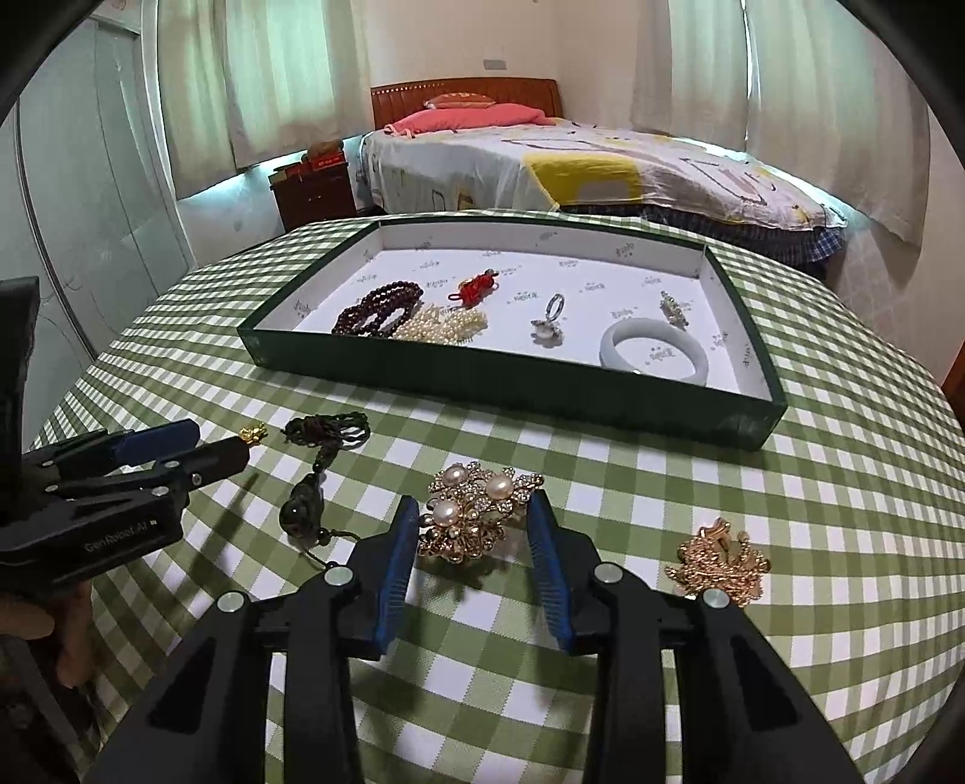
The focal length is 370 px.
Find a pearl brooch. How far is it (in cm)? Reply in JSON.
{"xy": [477, 513], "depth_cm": 11.9}
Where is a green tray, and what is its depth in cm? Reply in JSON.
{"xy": [483, 386], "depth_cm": 18.0}
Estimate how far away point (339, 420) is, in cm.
18.4
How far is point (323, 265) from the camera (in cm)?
28.5
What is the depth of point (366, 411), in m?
0.195
